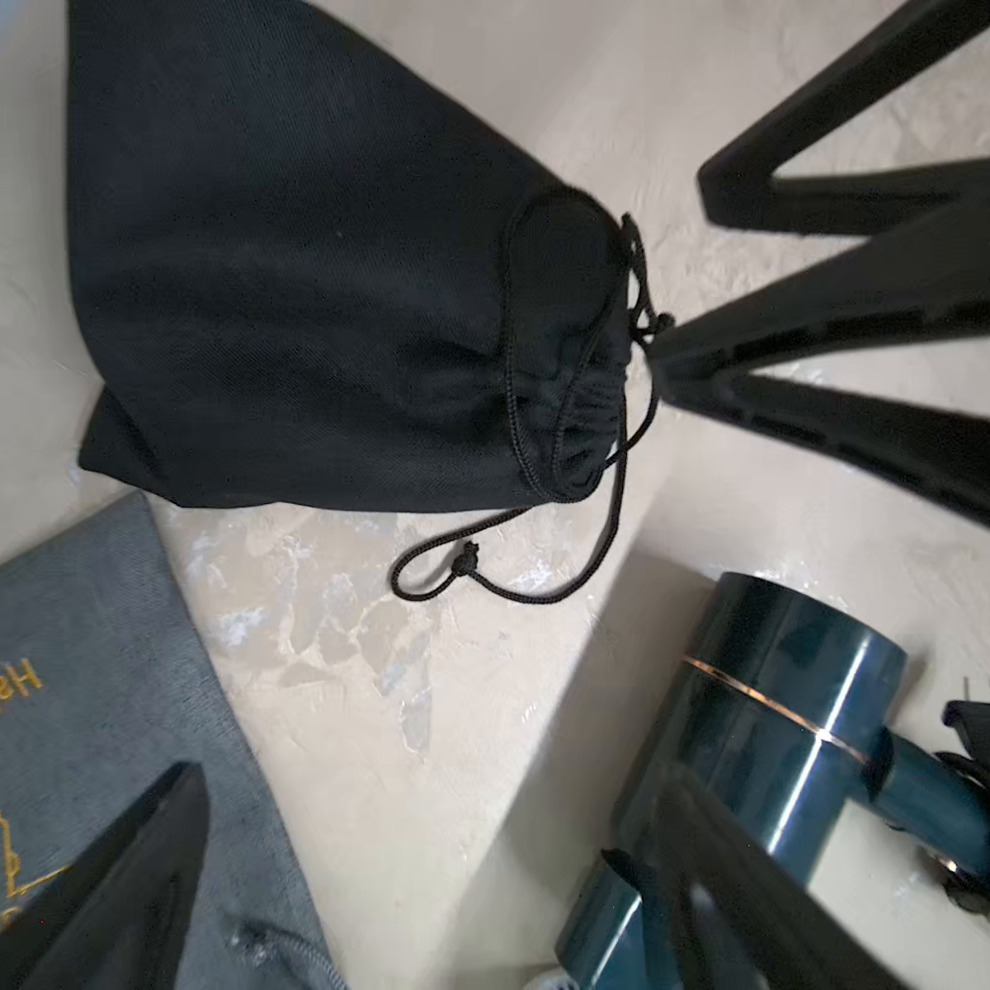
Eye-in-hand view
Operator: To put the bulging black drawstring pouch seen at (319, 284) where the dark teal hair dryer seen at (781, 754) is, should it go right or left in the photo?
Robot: right
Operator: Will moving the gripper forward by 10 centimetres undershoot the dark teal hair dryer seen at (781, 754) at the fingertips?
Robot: no
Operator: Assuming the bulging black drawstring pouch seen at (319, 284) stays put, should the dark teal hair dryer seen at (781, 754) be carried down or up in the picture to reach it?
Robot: up
